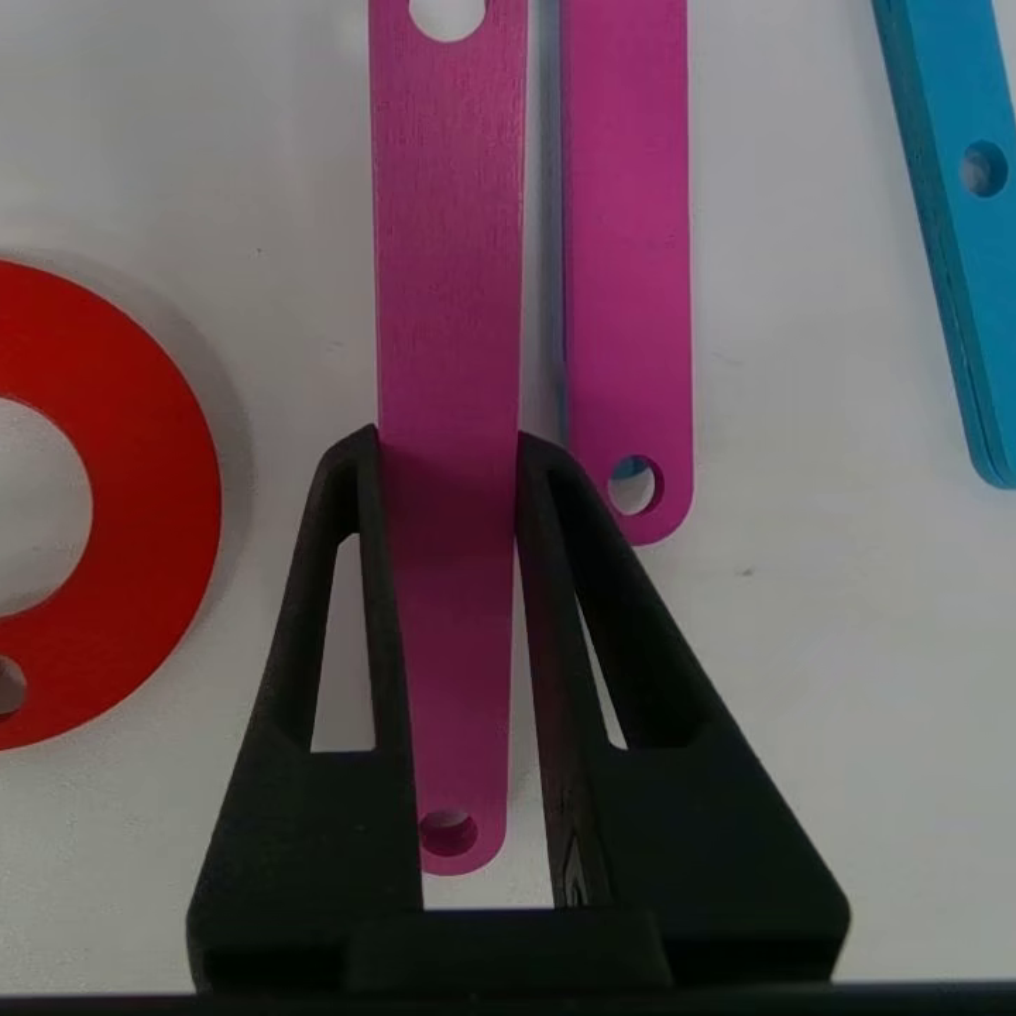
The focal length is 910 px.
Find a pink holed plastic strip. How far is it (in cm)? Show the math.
Position in the image: (446, 86)
Edges: (381, 437), (515, 437)
Apparent size = 515 − 381 = 134 px
Actual size ≈ 1.7 cm
Depth = focal length × actual size ÷ apparent size = 910 × 1.7 ÷ 134 = 11.5 cm
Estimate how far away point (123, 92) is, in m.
0.135
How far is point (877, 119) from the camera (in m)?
0.162
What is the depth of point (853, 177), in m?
0.161
